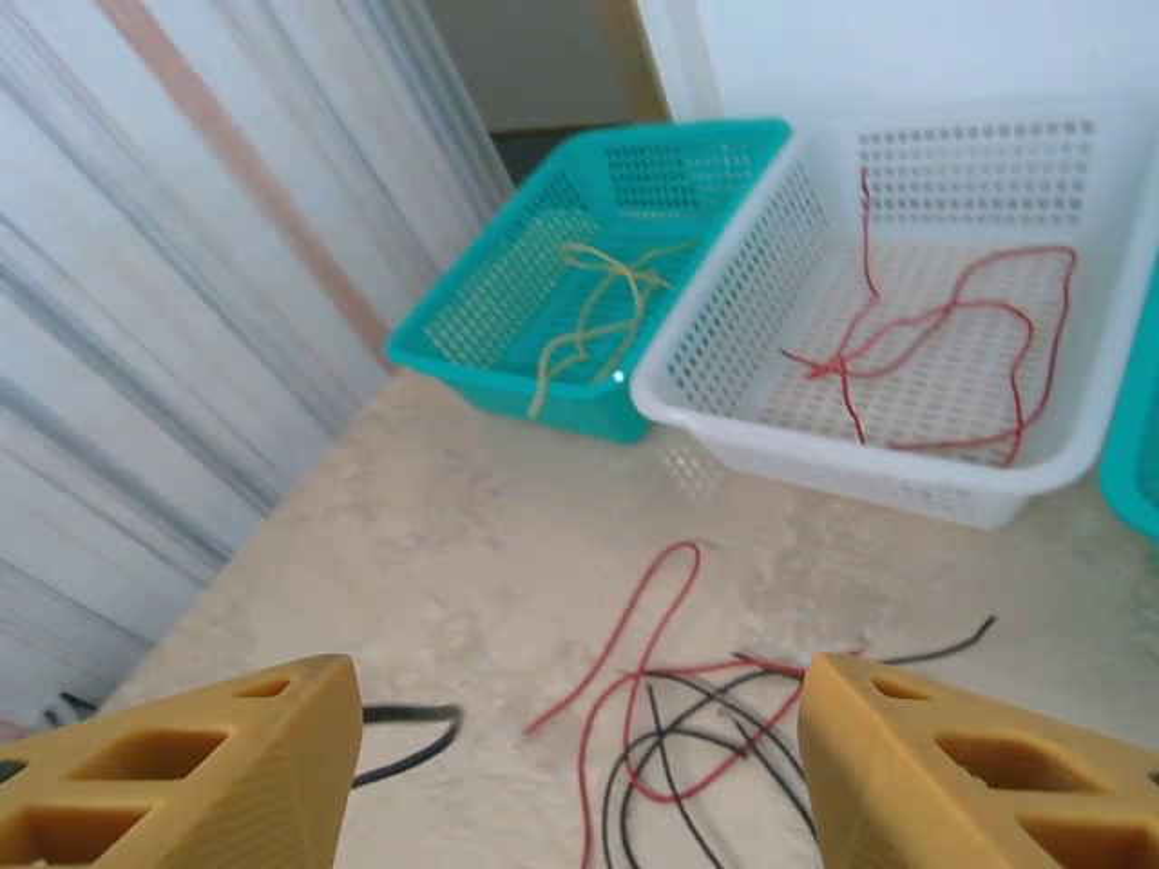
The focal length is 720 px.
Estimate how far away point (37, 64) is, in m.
0.568
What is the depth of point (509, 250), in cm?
72.7
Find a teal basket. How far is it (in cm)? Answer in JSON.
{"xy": [629, 190], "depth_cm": 77.7}
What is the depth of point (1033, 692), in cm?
37.0
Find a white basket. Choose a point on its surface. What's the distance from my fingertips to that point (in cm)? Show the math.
Where the fingertips would meet: pixel (580, 687), depth ≈ 9.4 cm
White basket: pixel (975, 180), depth ≈ 56.5 cm
Forward = object depth - fingertip depth = 56.5 - 9.4 = 47.1 cm
Right of the fingertips ≈ 31.9 cm
Down from the fingertips ≈ -23.4 cm
Distance = sqrt(forward^2 + right^2 + down^2) = sqrt(47.1^2 + 31.9^2 + (-23.4)^2) = 61.5 cm
